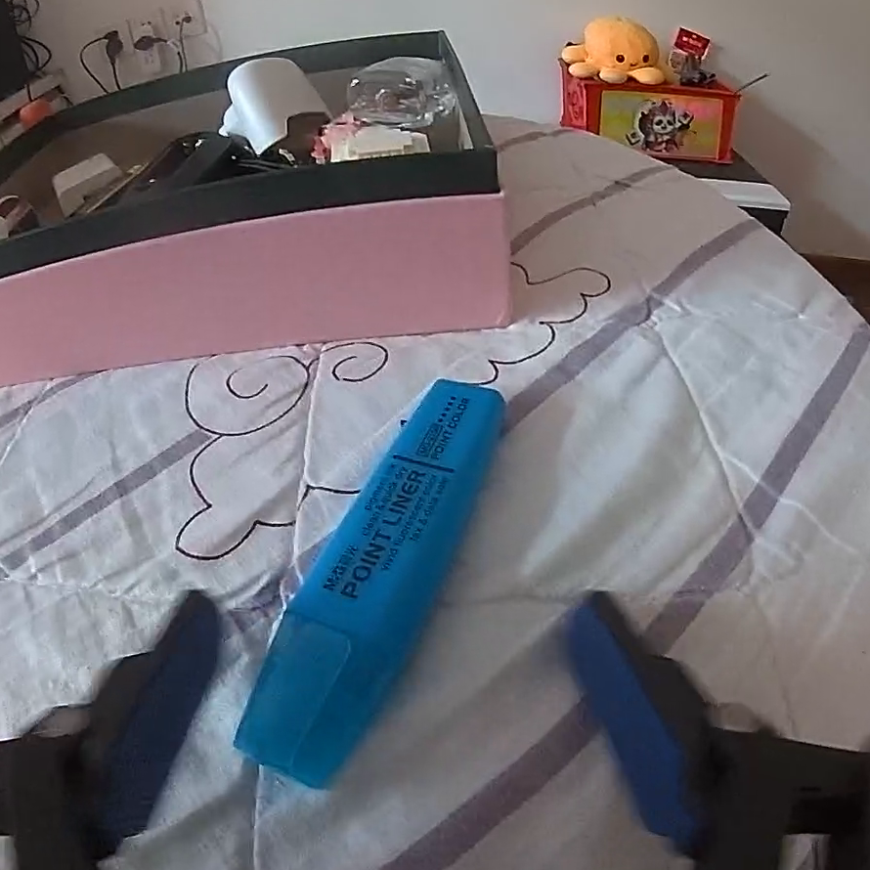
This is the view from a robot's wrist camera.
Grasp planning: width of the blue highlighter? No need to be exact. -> about 3 centimeters
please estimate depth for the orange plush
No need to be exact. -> about 85 centimeters
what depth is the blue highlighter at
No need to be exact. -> about 12 centimeters
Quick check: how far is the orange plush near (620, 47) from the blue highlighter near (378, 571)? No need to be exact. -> about 112 centimeters
